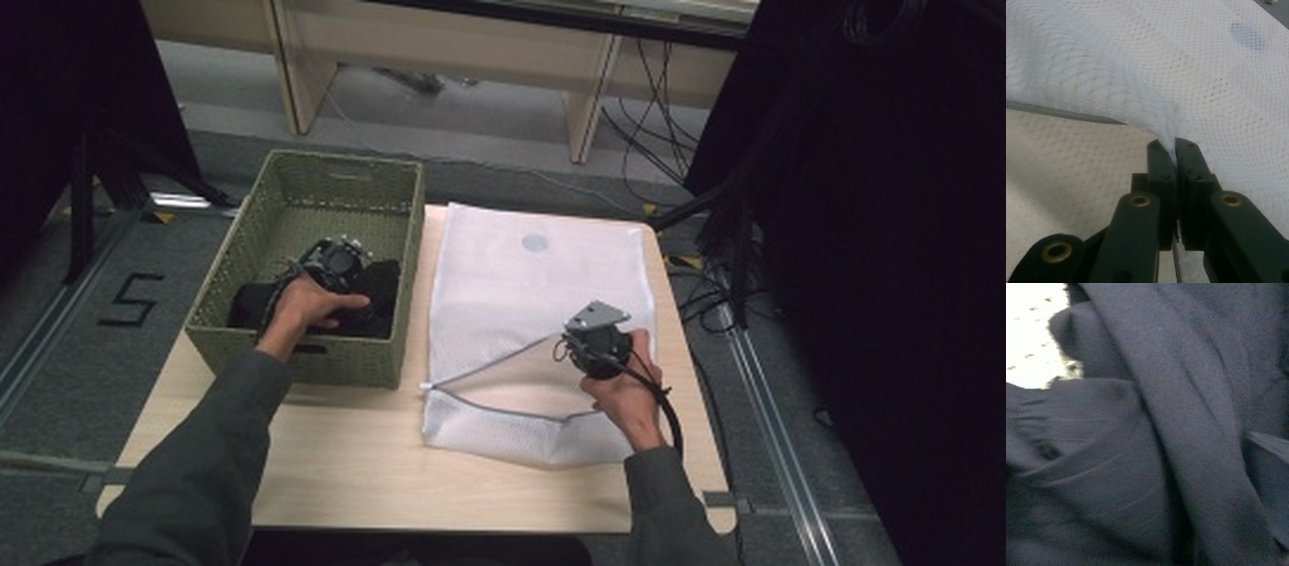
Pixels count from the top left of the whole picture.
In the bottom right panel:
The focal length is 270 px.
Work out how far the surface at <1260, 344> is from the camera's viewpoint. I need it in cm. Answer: 12 centimetres
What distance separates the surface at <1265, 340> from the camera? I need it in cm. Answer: 13 centimetres
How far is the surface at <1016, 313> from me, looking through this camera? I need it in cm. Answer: 14 centimetres
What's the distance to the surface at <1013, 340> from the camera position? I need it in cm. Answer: 14 centimetres
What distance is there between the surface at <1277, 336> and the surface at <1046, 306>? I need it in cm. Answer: 11 centimetres
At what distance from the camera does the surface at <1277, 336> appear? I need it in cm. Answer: 13 centimetres
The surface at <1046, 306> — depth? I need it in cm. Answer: 14 centimetres
